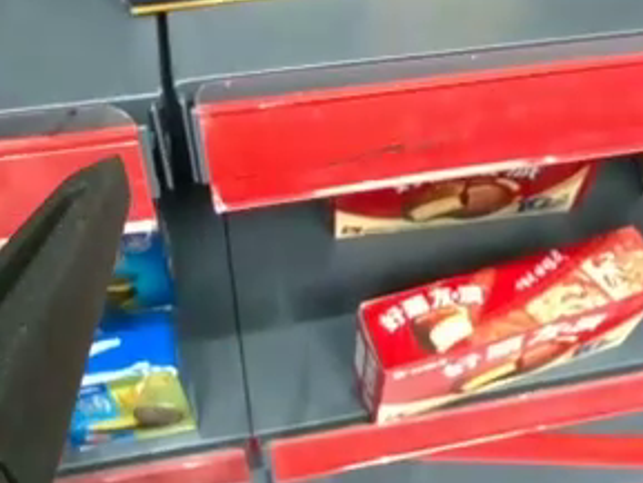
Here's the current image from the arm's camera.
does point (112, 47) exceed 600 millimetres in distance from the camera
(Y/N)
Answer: N
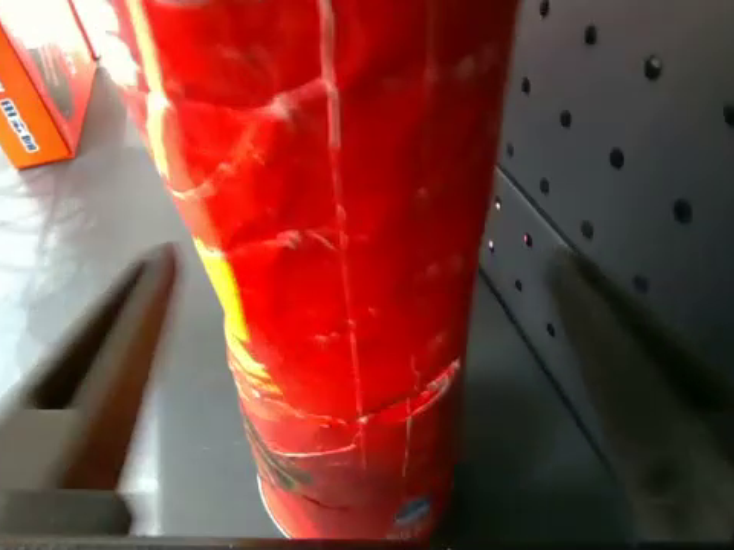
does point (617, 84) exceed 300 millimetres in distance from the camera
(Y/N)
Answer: N
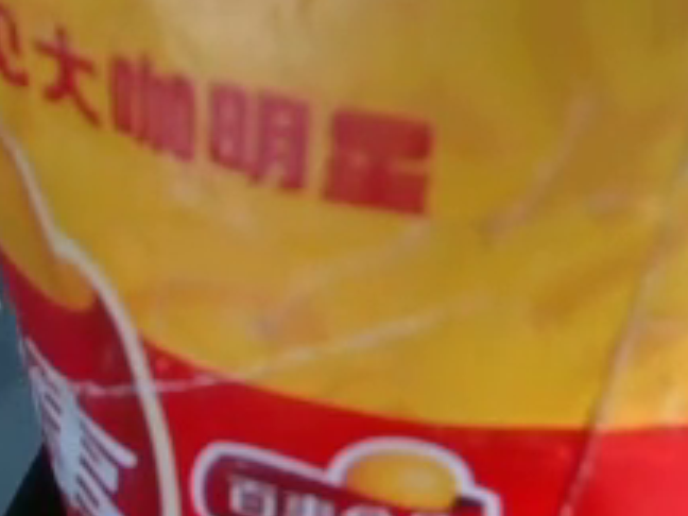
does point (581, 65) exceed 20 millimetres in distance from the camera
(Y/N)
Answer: Y
